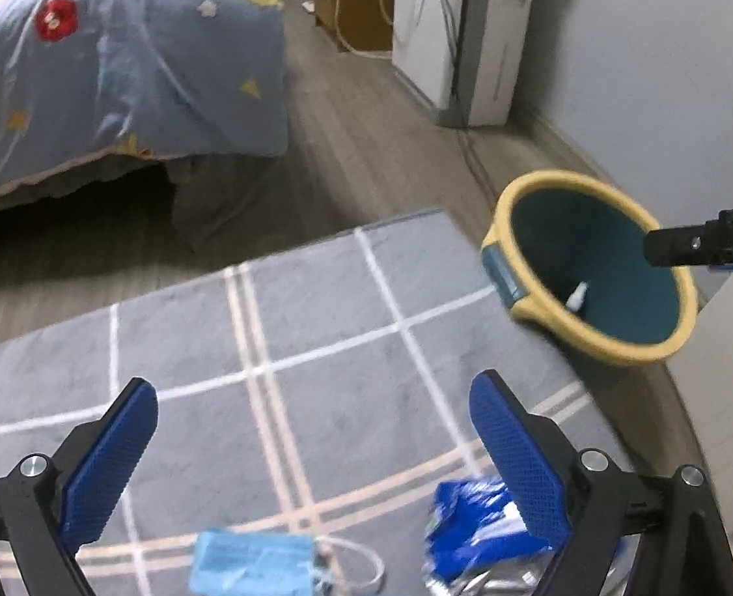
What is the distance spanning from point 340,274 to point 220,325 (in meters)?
0.117

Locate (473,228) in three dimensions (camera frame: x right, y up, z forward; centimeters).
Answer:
(21.1, 13.1, 75.6)

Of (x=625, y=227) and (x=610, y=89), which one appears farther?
(x=610, y=89)

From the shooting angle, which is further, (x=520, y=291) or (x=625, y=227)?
(x=625, y=227)

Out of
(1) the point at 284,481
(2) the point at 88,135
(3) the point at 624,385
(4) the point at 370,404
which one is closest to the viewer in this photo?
(1) the point at 284,481

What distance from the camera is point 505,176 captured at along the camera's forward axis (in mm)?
876

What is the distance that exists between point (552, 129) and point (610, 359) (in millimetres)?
850

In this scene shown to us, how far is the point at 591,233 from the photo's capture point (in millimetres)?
475

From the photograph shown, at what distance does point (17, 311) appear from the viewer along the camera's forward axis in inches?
21.50

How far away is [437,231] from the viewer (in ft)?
1.321

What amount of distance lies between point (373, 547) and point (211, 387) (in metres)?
0.170

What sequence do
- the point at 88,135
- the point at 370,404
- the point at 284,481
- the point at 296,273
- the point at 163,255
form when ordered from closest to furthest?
1. the point at 284,481
2. the point at 370,404
3. the point at 296,273
4. the point at 88,135
5. the point at 163,255

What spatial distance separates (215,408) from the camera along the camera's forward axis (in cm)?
28.1

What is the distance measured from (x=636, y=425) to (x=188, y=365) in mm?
645

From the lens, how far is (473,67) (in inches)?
33.97

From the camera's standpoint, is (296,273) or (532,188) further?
(532,188)

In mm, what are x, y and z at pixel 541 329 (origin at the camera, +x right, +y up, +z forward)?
(157, -29, 333)

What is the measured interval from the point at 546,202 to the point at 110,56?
0.624 m

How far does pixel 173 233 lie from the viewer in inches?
27.32

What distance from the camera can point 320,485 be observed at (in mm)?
255

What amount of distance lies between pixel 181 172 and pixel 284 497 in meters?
0.525

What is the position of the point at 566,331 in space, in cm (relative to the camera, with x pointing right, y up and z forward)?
(16.7, -3.0, 30.5)

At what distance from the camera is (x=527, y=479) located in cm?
8.0
